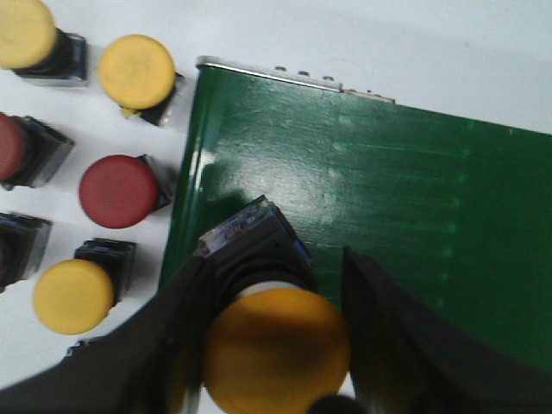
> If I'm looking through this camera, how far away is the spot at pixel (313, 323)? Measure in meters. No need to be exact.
0.11
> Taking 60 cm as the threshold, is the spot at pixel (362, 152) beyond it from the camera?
no
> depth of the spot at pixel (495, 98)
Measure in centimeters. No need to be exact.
32
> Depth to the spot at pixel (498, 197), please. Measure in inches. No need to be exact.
10
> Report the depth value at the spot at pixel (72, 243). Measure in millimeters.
285
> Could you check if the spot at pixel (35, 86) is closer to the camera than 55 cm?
yes
